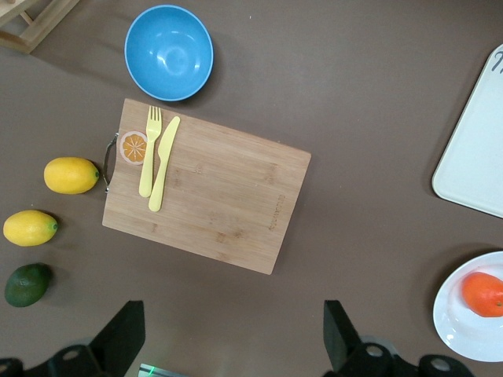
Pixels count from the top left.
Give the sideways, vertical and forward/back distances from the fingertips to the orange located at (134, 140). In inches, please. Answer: 7.8 in to the left, then 4.7 in up, then 14.7 in forward.
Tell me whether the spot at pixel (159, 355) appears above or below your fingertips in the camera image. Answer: Below.
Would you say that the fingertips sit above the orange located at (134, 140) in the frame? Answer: No.
